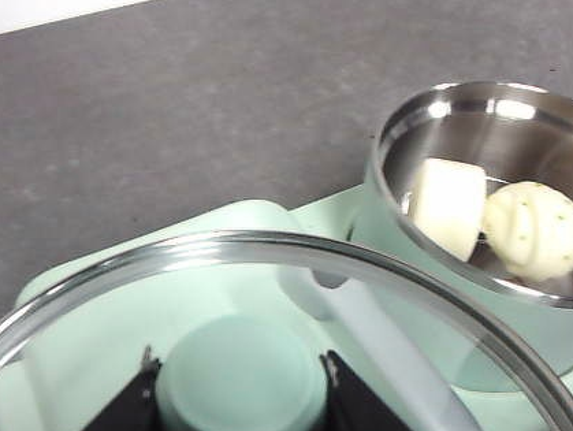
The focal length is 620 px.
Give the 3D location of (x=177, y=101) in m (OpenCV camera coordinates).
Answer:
(-0.100, -0.104, 0.566)

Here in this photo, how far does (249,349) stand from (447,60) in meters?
0.589

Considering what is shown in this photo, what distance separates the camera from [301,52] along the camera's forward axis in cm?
63.4

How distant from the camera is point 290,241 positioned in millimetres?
190

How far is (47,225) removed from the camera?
0.457 m

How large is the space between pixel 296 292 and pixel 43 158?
0.381 meters

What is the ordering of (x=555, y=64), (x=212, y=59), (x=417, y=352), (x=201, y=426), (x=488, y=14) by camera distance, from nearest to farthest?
(x=201, y=426), (x=417, y=352), (x=212, y=59), (x=555, y=64), (x=488, y=14)

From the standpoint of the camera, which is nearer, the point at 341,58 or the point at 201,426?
the point at 201,426

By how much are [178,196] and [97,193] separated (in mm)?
64

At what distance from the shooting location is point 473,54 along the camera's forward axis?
655 millimetres

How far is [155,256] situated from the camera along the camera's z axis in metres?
0.177

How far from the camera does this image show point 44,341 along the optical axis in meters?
0.165

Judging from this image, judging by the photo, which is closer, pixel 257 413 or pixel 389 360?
pixel 257 413

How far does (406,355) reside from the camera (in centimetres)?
18.8

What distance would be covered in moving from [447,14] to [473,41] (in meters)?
0.054

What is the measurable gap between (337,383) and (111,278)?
3.46 inches

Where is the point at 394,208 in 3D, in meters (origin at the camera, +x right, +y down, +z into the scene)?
(0.053, -0.003, 0.310)

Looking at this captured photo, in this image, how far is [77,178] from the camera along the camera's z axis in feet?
1.615

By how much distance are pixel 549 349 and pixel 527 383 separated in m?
0.173

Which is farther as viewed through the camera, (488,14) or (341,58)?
(488,14)

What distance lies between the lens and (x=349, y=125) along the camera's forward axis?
0.566 m

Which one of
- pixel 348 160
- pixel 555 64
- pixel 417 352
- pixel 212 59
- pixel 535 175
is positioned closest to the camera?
pixel 417 352

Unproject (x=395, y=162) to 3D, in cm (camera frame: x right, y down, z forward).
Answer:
(6.2, -3.0, 36.1)
